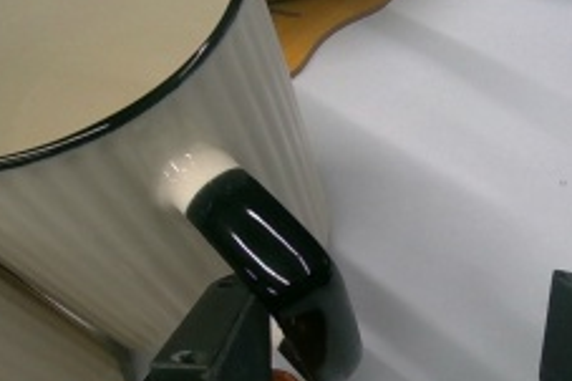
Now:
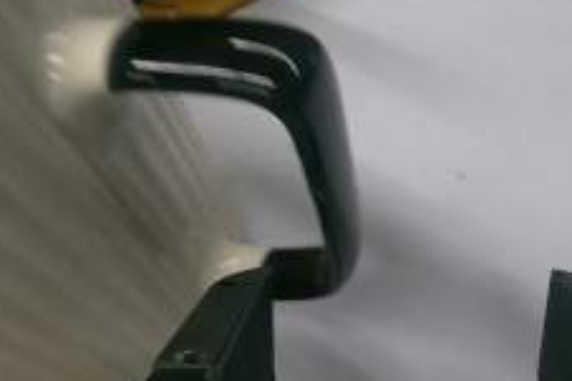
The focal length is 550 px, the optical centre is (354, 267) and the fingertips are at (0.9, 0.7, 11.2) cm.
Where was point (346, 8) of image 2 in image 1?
[455, 26]
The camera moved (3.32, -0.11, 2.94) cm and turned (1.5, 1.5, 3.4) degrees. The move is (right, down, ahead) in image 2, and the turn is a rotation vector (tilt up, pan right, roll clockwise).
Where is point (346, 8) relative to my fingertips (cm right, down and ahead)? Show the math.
Same point in image 1: (455, 26)
Lens distortion: small
Without the rotation = (455, 26) rotated by (-1.5, -1.5, -3.4) degrees = (425, 39)
Parallax in x = 425 − 346 = 79 px
Pixels from centre = 425 − 354 = 71 px
Depth = (focal length × move right − pixels from centre × move ahead) ÷ parallax = (550 × 3.32 − 71 × 2.94) ÷ 79 = (1826 − 208.74) ÷ 79 = 1617.26 ÷ 79 = 20.5 cm
Right of the camera = (x − centre x) × depth ÷ focal length = (346 − 354) × 20.5 ÷ 550 = -0.3 cm
Down from the camera = (y − centre y) × depth ÷ focal length = (8 − 267) × 20.5 ÷ 550 = -9.7 cm
Offset = (right, down, depth) − fingertips = (-0.3, -9.7, 20.5) − (0.9, 0.7, 11.2) = (-1.2, -10.4, 9.3) cm
Between the fingers? no
